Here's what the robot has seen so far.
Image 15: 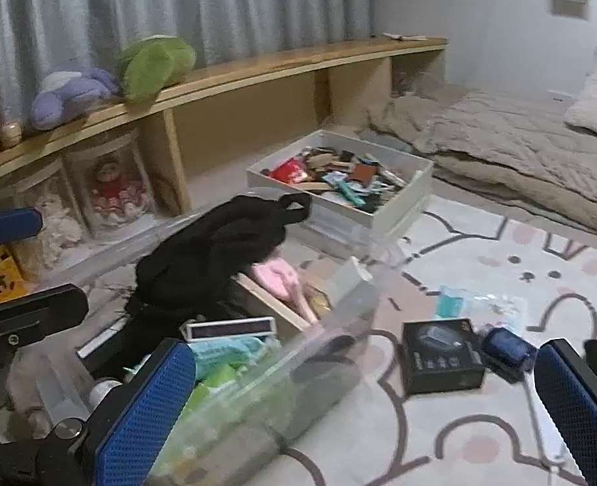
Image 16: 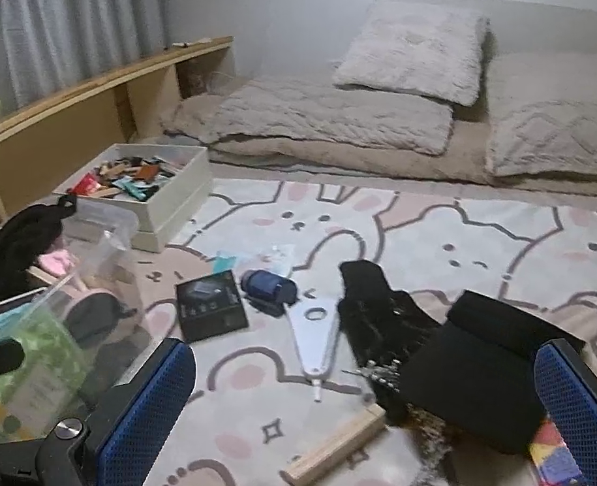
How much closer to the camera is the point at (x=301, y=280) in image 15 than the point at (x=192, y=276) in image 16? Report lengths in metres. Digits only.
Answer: 0.23
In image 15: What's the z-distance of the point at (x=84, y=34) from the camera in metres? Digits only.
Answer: 0.79
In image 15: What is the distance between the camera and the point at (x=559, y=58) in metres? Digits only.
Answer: 0.95
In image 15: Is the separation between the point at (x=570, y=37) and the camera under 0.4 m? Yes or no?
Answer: no
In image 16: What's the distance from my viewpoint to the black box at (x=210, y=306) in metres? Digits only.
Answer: 0.57
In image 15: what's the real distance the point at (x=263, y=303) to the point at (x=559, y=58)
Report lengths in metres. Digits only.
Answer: 1.16
